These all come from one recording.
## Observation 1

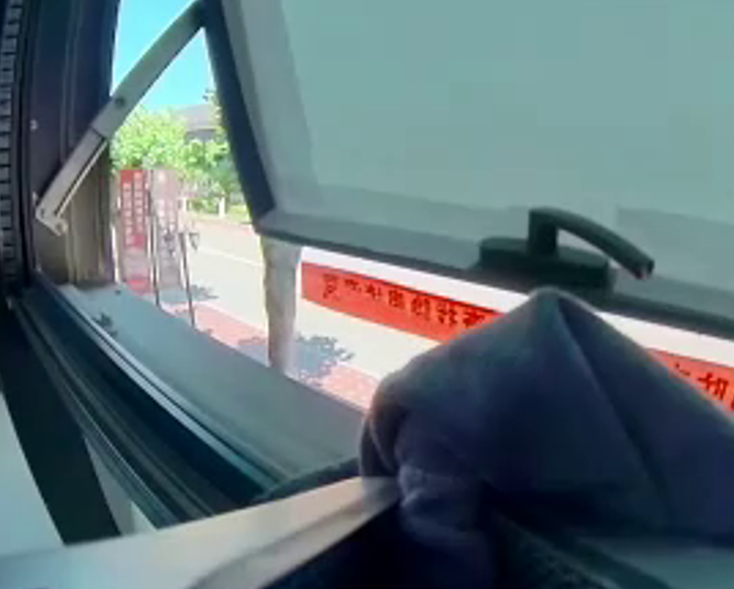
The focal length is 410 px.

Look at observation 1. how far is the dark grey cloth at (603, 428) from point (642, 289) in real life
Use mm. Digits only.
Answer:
283
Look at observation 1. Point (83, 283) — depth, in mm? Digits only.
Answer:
445
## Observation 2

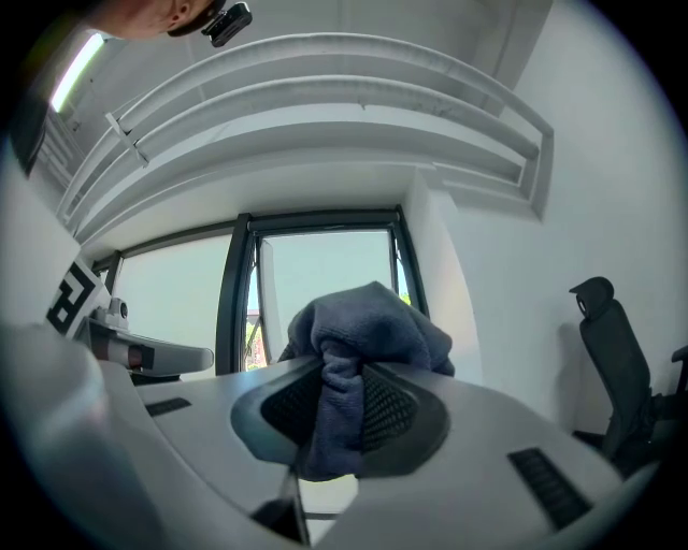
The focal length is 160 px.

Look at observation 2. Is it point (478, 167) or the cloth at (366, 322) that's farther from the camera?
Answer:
point (478, 167)
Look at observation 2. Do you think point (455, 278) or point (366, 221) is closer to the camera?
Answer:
point (455, 278)
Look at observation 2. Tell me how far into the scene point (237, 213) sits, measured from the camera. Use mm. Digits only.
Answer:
802
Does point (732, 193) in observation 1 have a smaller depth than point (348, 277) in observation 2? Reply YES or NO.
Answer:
YES
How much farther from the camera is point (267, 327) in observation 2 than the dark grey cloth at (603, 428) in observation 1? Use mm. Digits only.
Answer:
808
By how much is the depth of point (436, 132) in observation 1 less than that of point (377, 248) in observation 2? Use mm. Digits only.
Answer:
588
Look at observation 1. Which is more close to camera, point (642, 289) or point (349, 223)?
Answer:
point (642, 289)
